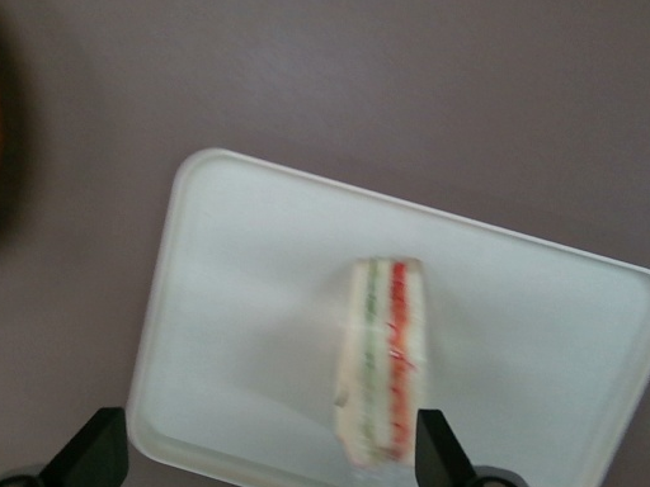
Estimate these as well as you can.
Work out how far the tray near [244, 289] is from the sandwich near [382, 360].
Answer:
Between the tray near [244, 289] and the sandwich near [382, 360], the distance is 12.0 centimetres.
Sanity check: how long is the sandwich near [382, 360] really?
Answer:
The actual length of the sandwich near [382, 360] is close to 14.6 centimetres.
